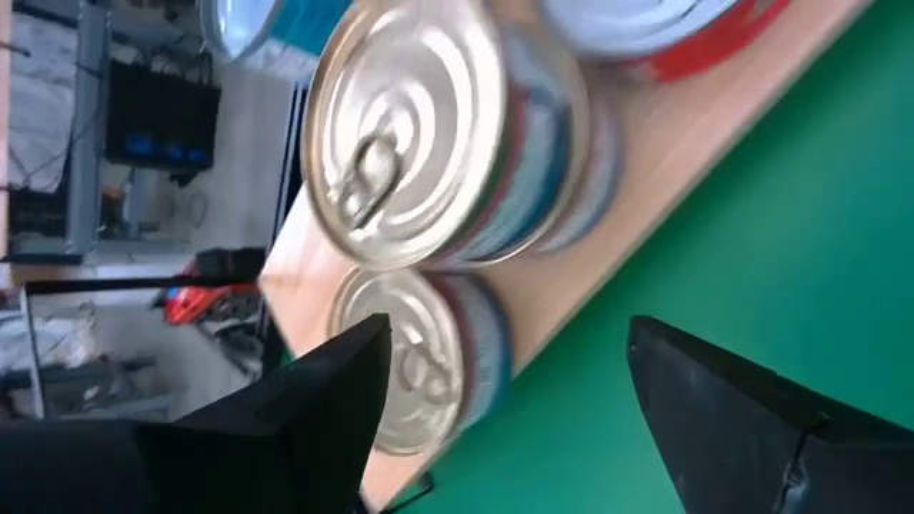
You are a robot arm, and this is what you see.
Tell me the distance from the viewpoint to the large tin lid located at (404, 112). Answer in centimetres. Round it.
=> 14
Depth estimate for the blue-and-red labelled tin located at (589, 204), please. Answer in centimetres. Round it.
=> 17
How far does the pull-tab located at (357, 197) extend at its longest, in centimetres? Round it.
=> 3
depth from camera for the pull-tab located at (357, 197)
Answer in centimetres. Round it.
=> 15
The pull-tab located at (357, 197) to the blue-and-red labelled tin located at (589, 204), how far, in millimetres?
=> 81
